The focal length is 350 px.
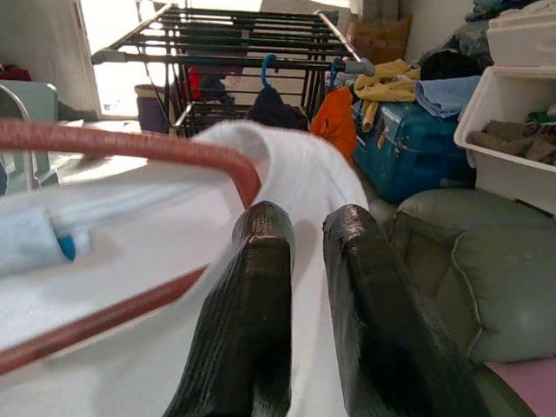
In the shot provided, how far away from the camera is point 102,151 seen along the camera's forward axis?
10.9cm

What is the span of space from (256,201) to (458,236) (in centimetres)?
68.7

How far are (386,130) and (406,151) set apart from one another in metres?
0.108

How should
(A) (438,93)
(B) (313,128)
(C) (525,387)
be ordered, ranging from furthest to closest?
(A) (438,93)
(B) (313,128)
(C) (525,387)

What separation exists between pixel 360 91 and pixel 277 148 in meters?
1.077

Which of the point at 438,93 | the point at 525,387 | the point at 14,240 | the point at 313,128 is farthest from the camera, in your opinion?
the point at 438,93

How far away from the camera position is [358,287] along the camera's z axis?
6.2cm

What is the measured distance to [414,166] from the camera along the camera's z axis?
35.71 inches

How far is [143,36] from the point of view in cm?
82.6

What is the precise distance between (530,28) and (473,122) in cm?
20.9

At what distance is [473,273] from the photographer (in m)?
0.608

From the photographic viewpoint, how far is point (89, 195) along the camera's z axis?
124mm

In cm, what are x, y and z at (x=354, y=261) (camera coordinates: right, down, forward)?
(1.5, 1.1, 6.8)

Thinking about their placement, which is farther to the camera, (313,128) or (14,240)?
(313,128)

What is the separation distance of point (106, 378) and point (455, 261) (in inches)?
25.94

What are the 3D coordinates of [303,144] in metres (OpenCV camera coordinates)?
(0.009, -0.022, 0.127)

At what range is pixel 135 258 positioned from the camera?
0.430ft

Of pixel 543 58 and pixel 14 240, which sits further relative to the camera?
pixel 543 58

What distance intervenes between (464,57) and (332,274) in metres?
1.261

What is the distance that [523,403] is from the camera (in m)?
0.502

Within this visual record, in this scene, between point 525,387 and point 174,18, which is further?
point 174,18

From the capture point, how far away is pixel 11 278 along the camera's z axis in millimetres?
124

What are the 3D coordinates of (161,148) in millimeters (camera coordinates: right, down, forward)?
(-38, -18, 114)
